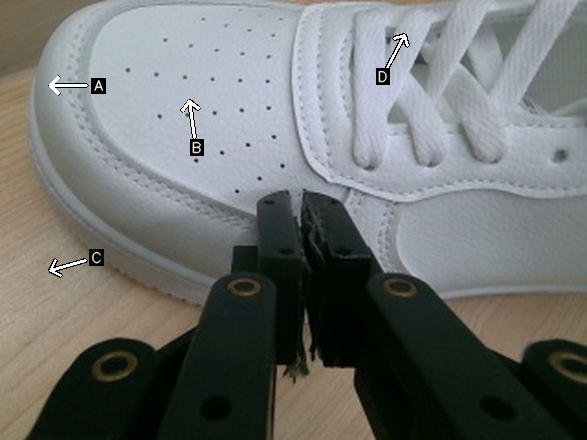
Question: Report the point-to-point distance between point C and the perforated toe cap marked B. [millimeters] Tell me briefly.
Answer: Somewhere around 78 millimetres.

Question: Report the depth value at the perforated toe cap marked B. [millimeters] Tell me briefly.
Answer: About 107 millimetres from the camera.

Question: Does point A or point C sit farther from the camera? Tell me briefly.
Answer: The farther one is point C.

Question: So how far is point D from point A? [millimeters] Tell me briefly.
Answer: It comes to 98 millimetres.

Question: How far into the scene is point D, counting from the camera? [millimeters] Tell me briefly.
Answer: It's 115 millimetres away.

